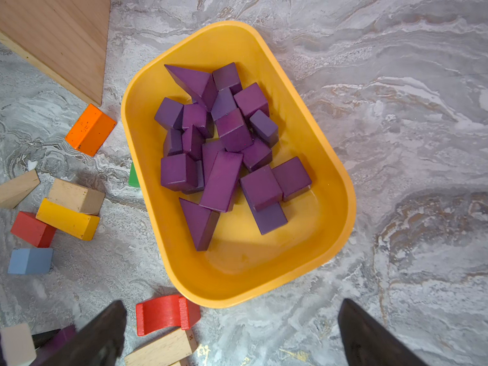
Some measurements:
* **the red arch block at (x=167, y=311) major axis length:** 2.5 in
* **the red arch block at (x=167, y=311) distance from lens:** 9.0 in
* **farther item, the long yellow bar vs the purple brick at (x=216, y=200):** the long yellow bar
